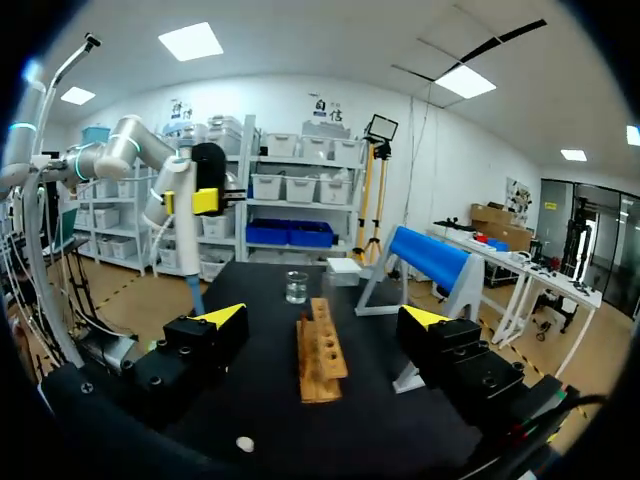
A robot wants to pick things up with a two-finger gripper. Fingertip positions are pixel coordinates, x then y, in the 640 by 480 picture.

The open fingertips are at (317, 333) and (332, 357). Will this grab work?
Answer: No

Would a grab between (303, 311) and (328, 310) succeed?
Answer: No

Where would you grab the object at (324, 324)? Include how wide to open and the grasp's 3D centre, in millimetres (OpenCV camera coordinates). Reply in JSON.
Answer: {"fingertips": [[306, 338], [339, 336]], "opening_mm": 66, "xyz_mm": [-2, 208, 386]}

